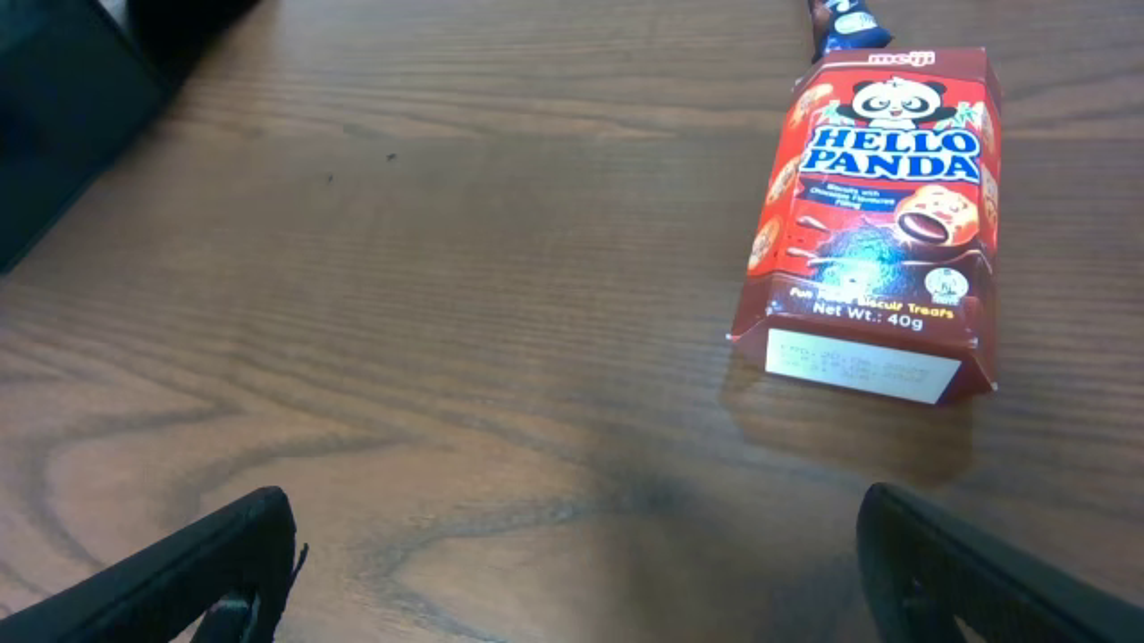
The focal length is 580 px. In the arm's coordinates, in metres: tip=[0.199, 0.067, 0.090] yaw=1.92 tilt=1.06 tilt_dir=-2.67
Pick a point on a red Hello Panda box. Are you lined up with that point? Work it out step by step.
Red Hello Panda box: at (867, 300)
Going straight down, the gripper lands at: (641, 623)
Offset right in the picture: about 0.080 m
Offset up in the picture: about 0.079 m
Picture right, in the arm's axes = (cos(yaw), sin(yaw)) = (cos(1.92), sin(1.92)) = (-0.342, 0.940)
Picture up, in the arm's axes = (-sin(yaw), cos(yaw)) = (-0.940, -0.342)
Move = offset right * picture right + offset up * picture up = 0.080 * (-0.342, 0.940) + 0.079 * (-0.940, -0.342) = (-0.102, 0.048) m
Target = tip + move = (0.199, 0.067) + (-0.102, 0.048) = (0.097, 0.115) m
Distance to move = sqrt((-0.102)^2 + 0.048^2) = 0.113 m
Lined up (within 0.02 m)? 0.113 >= 0.02, so no
